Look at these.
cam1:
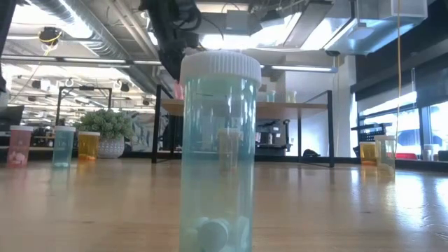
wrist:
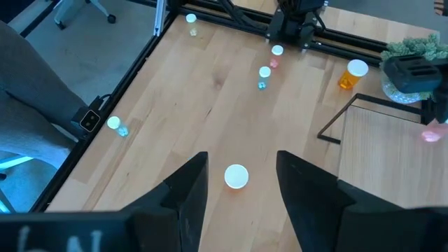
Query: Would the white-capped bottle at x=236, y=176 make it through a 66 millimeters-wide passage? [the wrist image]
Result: yes
